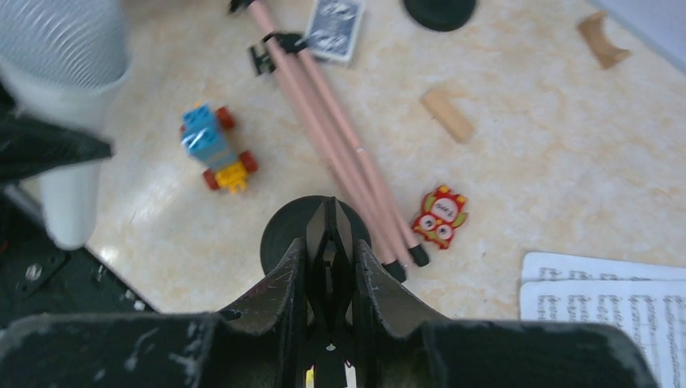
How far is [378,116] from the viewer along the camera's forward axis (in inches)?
18.09

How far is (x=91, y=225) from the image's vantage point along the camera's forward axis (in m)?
0.262

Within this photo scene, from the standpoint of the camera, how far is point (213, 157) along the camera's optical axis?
0.357 metres

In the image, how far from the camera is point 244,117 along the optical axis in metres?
0.448

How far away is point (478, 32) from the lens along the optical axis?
0.489 meters

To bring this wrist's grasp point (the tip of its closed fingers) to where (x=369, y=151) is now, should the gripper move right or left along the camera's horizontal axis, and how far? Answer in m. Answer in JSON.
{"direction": "right", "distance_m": 0.037}

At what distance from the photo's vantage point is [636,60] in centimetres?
49.8

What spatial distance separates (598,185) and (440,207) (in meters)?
0.228

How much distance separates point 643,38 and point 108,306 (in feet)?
2.656

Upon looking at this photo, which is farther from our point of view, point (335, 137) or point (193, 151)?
point (335, 137)

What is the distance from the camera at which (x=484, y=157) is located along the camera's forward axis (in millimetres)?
460

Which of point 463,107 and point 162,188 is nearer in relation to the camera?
point 162,188

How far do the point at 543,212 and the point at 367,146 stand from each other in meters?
0.245

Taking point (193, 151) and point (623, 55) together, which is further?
point (623, 55)

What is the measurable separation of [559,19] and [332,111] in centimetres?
36.7

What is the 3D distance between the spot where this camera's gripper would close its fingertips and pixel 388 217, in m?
0.270

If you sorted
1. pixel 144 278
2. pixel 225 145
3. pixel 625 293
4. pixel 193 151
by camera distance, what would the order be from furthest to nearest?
1. pixel 625 293
2. pixel 144 278
3. pixel 225 145
4. pixel 193 151

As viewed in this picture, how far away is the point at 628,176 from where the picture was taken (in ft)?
1.538

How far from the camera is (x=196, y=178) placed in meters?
0.432

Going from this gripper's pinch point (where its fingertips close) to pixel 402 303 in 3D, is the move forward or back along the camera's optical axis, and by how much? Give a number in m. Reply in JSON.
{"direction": "back", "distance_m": 0.068}

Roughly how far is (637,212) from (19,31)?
0.616 metres

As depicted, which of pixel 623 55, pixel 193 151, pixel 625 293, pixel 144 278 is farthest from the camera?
pixel 623 55

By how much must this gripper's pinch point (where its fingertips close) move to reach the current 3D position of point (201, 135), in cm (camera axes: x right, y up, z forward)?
(-12.9, 7.7, 17.6)

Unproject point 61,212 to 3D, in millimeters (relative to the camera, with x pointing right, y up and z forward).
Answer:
(-198, -11, 243)

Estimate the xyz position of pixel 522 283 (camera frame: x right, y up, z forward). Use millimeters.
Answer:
(224, -109, 434)

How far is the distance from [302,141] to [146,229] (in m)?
0.218

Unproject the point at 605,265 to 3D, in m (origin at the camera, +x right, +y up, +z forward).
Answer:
(0.338, -0.089, 0.446)
